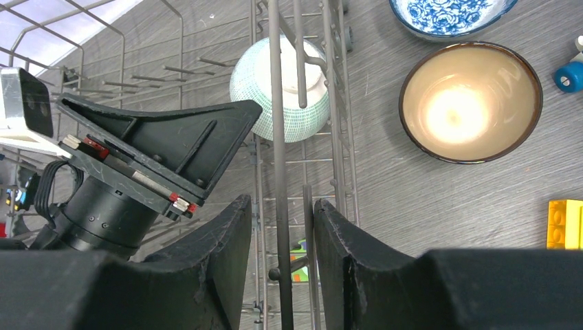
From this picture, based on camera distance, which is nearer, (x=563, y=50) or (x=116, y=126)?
(x=116, y=126)

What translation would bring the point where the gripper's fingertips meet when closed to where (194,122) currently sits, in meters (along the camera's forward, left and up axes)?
(0.050, 0.059, 0.049)

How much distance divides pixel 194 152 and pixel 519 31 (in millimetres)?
346

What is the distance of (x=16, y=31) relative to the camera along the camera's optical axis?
0.500 metres

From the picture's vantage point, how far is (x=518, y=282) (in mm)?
33

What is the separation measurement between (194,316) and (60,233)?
0.593 ft

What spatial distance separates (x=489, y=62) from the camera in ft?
0.880

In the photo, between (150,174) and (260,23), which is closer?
(150,174)

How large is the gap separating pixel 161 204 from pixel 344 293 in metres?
0.159

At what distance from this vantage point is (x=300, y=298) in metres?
0.347

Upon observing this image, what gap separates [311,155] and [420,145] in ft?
0.429

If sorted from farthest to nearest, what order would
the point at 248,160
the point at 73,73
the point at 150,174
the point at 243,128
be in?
the point at 73,73 → the point at 248,160 → the point at 243,128 → the point at 150,174

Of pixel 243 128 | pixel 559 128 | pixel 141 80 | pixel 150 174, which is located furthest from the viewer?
pixel 141 80

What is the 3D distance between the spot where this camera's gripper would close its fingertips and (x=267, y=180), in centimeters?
22.9

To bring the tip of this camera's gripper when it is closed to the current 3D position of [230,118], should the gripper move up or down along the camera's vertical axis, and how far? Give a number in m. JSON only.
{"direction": "up", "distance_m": 0.053}

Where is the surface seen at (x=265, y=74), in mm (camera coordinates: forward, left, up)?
(264, 20, 84)

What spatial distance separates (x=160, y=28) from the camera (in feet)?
1.537

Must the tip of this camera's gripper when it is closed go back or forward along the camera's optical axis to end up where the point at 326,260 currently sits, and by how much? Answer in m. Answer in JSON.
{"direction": "back", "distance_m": 0.050}

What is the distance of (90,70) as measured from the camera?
51.2 centimetres

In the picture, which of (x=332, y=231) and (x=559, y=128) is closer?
(x=332, y=231)

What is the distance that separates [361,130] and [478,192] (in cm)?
13.7

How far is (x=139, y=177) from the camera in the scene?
7.70 inches

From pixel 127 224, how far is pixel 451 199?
0.300 m

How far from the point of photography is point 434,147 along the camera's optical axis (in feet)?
0.950

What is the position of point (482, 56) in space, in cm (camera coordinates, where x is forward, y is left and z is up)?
(26.8, -17.7, 10.2)

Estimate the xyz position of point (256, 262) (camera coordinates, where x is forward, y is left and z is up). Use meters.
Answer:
(0.352, 0.038, -0.111)

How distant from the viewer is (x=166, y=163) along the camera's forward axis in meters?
0.190
